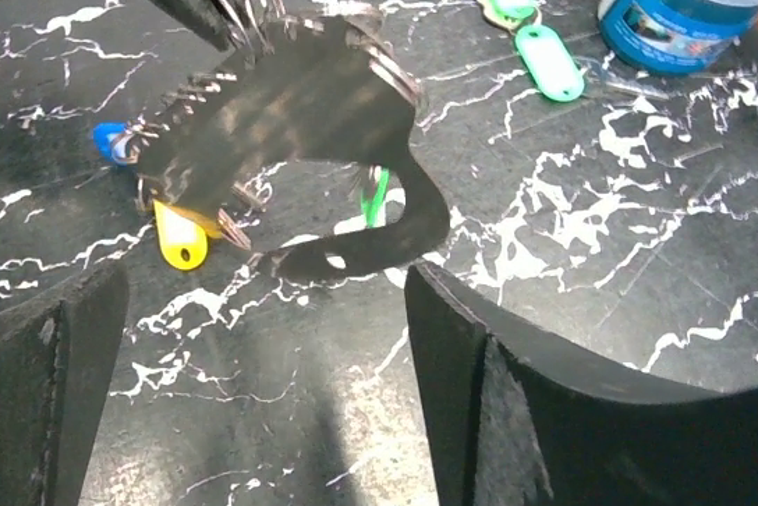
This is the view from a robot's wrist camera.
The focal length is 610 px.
Prompt: Which of the yellow key seen at (x=181, y=236) or the green tag seen at (x=553, y=70) does not have the other one to its right, from the camera's view?
Response: The green tag

Prompt: Would pulling the green tag seen at (x=553, y=70) to the left bring it closer to the centre of the photo?
Response: Yes

